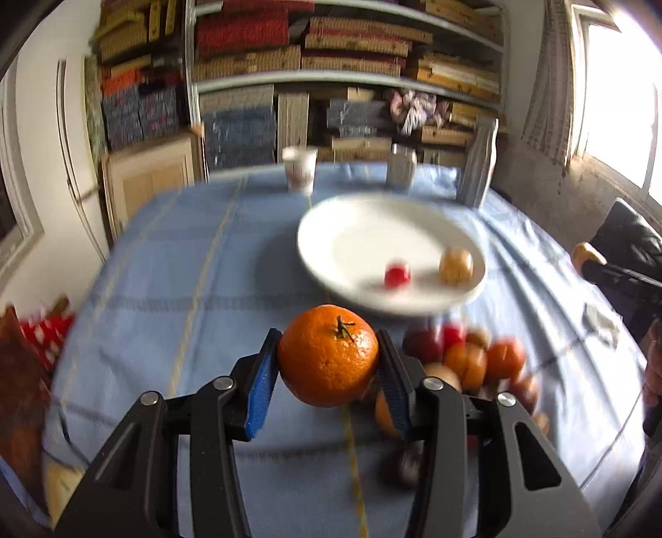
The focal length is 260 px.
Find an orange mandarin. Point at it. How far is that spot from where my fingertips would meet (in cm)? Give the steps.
Where the fingertips would meet: at (326, 339), depth: about 13.1 cm
Orange mandarin: at (328, 355), depth: about 9.3 cm
Ahead = object depth - fingertip depth = 9.3 - 13.1 = -3.8 cm
Right of the fingertips: about 0.1 cm
Down from the fingertips: about -0.4 cm
Total distance = sqrt(ahead^2 + right^2 + down^2) = sqrt((-3.8)^2 + 0.1^2 + (-0.4)^2) = 3.8 cm
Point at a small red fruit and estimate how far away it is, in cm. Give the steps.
Position in the image: (397, 274)
Edges: (397, 260), (397, 289)
Apparent span = 289 - 260 = 29 px
Real span: about 3.2 cm
Distance from the camera = focal length * real span / apparent span = 260 * 3.2 / 29 = 28.7 cm
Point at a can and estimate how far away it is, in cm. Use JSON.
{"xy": [402, 166], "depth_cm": 50.6}
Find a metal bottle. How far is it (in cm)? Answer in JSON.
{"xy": [480, 162], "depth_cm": 43.5}
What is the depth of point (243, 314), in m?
0.267
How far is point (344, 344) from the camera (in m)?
0.096
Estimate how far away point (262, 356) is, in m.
0.091
